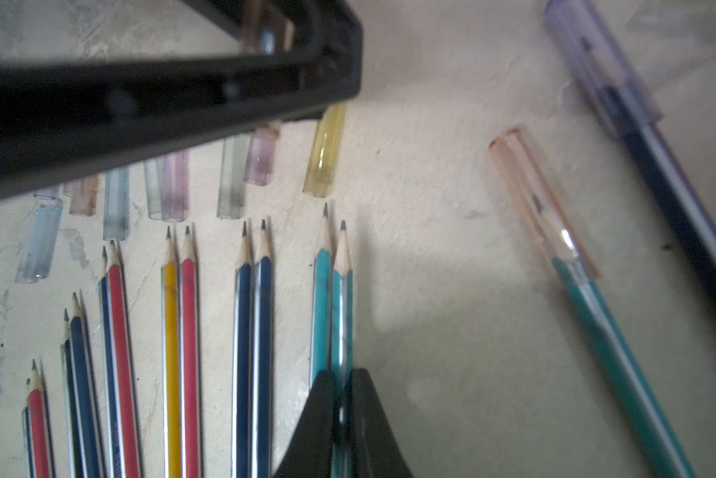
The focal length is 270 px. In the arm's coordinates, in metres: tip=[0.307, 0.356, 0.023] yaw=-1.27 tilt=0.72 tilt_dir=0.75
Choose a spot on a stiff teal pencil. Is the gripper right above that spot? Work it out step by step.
Stiff teal pencil: pixel (341, 305)
Where the gripper would land: (351, 382)
Error right in the image ≈ -0.002 m
Error up in the image ≈ 0.027 m
Image right, in the arm's axes = (cos(yaw), sin(yaw)) = (cos(-1.27), sin(-1.27)) = (0.296, -0.955)
Image up, in the arm's axes = (-sin(yaw), cos(yaw)) = (0.955, 0.296)
Move = error right × image right + error up × image up = -0.002 × (0.296, -0.955) + 0.027 × (0.955, 0.296) = (0.025, 0.010) m
Target = tip + move = (0.307, 0.356) + (0.025, 0.010) = (0.332, 0.366) m
Distance to move = √(0.025² + 0.010²) = 0.027 m
Lined up (within 0.02 m)? 0.027 ≥ 0.02, so no
